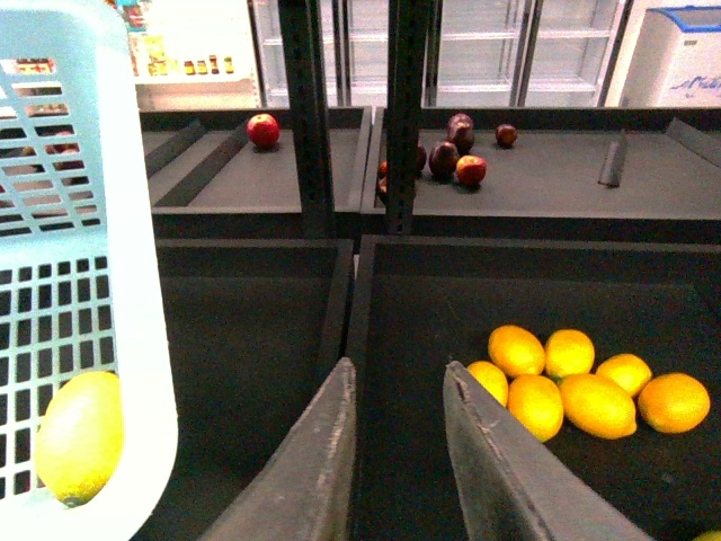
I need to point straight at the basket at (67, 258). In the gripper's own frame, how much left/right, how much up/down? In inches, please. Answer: left 9.8 inches / down 3.9 inches
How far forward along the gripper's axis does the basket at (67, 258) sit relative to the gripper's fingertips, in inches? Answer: approximately 9.6 inches
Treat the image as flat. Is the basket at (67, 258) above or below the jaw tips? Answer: above
